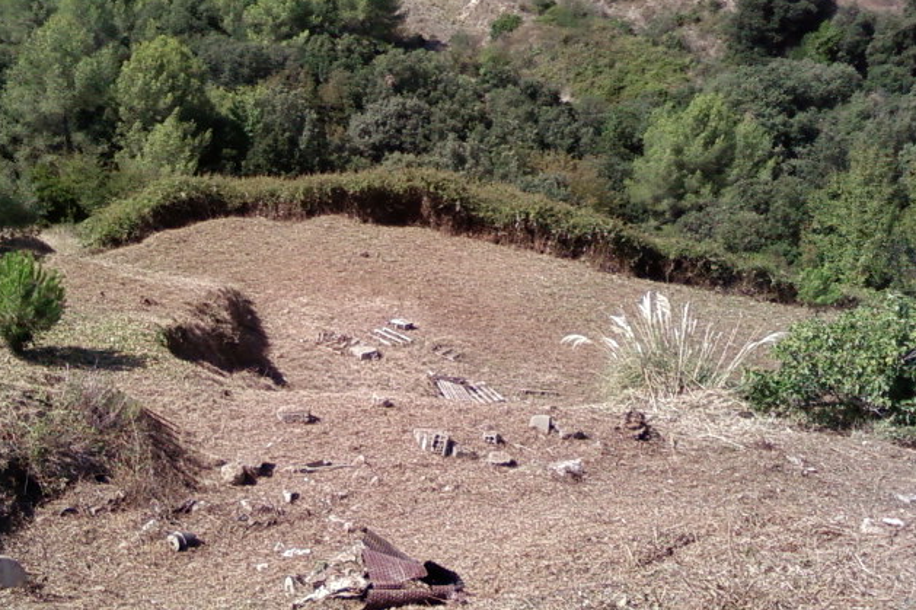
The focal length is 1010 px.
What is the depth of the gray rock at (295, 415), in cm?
694.5
